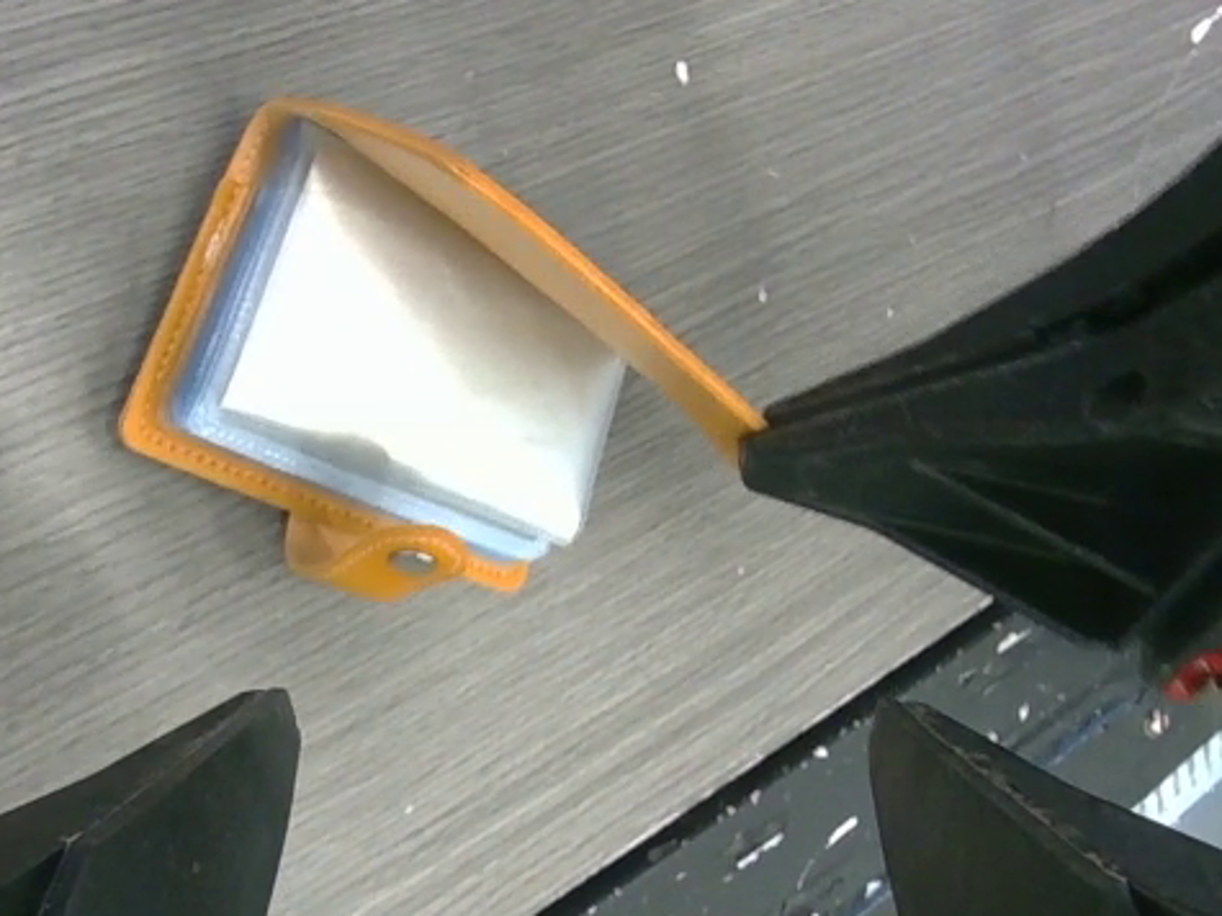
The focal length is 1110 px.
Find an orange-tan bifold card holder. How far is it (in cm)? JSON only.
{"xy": [397, 343], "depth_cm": 22.9}
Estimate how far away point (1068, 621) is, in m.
0.207
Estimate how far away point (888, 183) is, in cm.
33.1
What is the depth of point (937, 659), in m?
0.373
